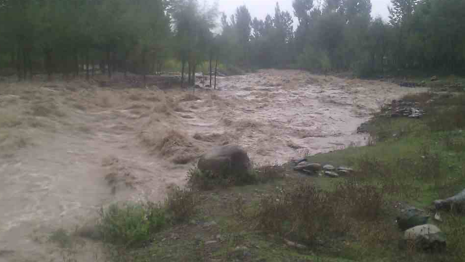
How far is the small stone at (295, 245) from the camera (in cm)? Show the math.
Edges: (284, 241), (307, 248)
Real size ≈ 32.7 cm
Apparent size = sqrt((307 - 284)^2 + (248 - 241)^2) = 24 px
Focal length ≈ 410 px
Depth = focal length * real size / apparent size = 410 * 32.7 / 24 = 558.6 cm
